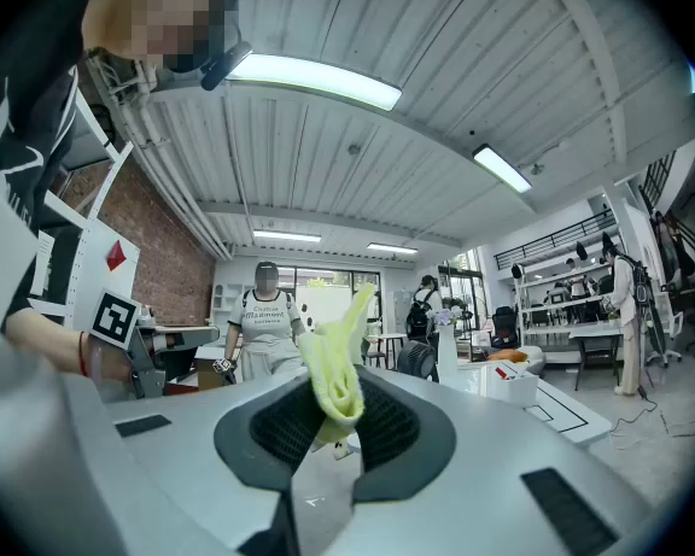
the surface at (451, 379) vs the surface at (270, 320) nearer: The surface at (451, 379)
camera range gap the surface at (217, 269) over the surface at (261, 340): 273 cm
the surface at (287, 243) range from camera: 421 cm
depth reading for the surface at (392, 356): 409 cm
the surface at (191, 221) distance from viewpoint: 223 cm
